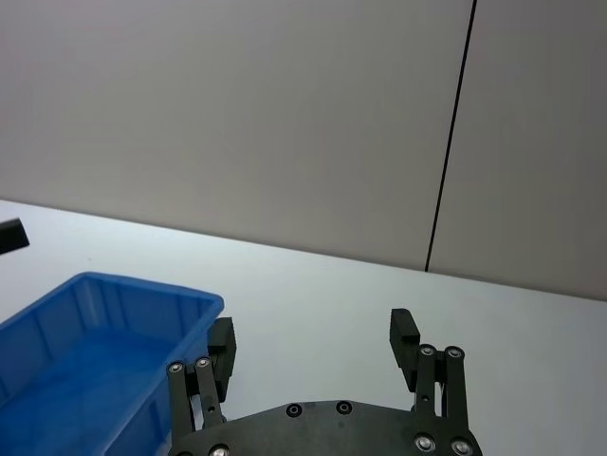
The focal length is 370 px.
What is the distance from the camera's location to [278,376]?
1.245ft

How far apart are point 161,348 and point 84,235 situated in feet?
1.13

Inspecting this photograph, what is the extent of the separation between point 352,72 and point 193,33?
0.787 ft

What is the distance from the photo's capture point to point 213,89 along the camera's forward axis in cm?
56.2

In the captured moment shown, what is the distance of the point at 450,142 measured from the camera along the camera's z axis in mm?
493

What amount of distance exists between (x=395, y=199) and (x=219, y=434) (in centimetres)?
48.1

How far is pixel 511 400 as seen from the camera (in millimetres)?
354

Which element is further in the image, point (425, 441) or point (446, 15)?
point (446, 15)

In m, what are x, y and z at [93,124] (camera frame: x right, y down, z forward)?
(-0.363, -0.180, 0.646)

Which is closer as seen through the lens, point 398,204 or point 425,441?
point 425,441

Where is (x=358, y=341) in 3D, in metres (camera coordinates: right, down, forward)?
(0.065, 0.130, 0.428)

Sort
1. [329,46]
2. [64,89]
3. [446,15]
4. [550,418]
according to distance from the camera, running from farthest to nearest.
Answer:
1. [64,89]
2. [329,46]
3. [446,15]
4. [550,418]

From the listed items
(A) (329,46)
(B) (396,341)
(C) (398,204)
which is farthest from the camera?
(C) (398,204)

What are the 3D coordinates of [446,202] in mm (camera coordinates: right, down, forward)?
(202, -36, 522)

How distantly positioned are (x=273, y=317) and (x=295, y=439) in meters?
0.37

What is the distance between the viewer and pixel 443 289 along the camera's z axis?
0.52 meters

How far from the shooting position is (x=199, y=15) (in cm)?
52.6

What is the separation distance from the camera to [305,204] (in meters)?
0.59

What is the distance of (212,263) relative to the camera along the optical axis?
0.58 metres

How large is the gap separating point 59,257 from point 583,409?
2.256 feet

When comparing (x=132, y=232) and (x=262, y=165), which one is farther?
(x=132, y=232)

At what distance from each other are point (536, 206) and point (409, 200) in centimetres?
16.2

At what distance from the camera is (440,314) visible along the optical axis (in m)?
0.47
